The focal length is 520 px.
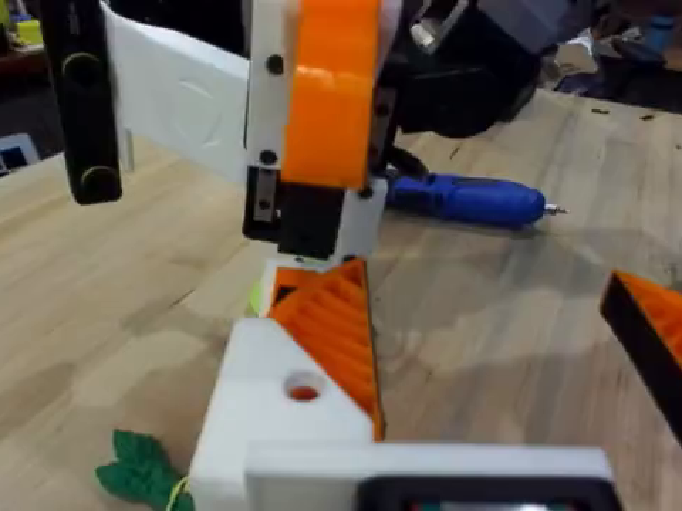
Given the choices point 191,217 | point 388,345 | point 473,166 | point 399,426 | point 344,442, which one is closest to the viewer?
point 344,442

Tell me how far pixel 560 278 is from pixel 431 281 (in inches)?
4.74

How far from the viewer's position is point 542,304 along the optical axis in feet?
1.43

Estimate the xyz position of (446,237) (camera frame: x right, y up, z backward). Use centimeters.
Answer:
(10.7, 1.8, -51.5)

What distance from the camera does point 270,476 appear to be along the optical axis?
0.10 meters

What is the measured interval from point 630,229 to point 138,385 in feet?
1.60

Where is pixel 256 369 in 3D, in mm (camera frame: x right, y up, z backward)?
(-22, -30, -135)

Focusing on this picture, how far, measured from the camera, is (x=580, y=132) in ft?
2.42

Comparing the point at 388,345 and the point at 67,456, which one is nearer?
the point at 67,456

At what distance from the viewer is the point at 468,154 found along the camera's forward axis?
674mm

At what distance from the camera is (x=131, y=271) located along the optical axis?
467mm

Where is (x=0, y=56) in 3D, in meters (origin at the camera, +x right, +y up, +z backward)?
(-0.845, 0.497, -1.339)

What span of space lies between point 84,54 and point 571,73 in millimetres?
1423

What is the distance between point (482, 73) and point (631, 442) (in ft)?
0.83

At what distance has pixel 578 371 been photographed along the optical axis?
374 millimetres

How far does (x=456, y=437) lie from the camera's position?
0.33 meters

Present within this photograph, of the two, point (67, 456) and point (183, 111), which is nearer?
point (183, 111)

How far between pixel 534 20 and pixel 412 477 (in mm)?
251

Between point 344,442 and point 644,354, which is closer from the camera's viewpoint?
point 344,442

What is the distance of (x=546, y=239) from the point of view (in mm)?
515

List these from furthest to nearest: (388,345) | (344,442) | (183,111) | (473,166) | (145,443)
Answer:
(473,166) → (388,345) → (145,443) → (183,111) → (344,442)

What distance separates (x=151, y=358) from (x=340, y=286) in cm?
26.0

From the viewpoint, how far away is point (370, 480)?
0.10 meters
